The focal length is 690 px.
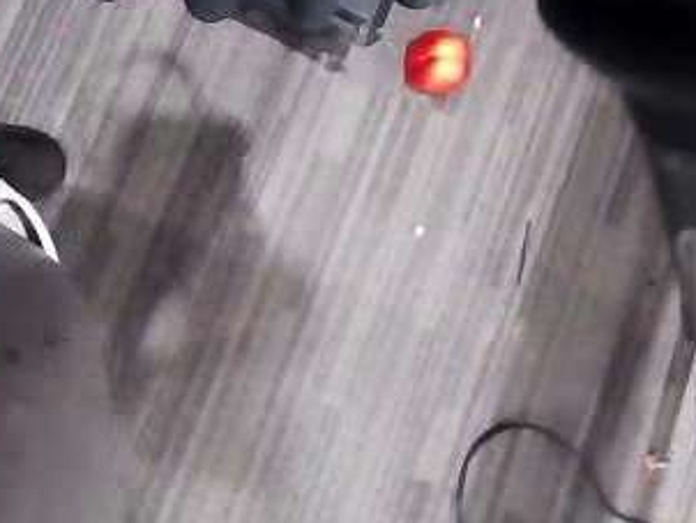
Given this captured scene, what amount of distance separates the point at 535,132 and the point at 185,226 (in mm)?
386

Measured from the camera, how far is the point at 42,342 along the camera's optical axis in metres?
0.149

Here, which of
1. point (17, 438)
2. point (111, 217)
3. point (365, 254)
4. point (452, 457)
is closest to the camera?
point (17, 438)

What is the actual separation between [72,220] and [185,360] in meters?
0.161

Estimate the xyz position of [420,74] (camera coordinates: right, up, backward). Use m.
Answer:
(0.070, 0.180, -0.662)

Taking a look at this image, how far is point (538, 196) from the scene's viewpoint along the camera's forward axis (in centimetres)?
76.3

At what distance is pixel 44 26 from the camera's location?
55.5 centimetres

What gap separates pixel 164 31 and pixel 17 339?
518 mm

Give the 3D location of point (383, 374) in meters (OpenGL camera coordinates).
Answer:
(0.034, -0.108, -0.713)

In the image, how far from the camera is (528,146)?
2.473 ft

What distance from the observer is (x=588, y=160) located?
78.5 centimetres

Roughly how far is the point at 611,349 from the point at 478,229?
21.3cm

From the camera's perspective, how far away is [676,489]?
2.835ft

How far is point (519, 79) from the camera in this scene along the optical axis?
29.28 inches

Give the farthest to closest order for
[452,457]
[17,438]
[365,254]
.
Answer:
[452,457]
[365,254]
[17,438]

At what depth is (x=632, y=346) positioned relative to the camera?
82.6cm

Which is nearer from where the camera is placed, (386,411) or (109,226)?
(109,226)

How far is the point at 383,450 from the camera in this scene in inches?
28.40

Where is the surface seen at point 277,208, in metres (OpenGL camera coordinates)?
(-0.066, 0.051, -0.655)

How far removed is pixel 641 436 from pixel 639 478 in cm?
4.5

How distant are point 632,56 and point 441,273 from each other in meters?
0.658

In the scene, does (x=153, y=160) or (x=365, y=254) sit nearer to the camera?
(x=153, y=160)

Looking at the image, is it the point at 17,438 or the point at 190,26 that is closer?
the point at 17,438
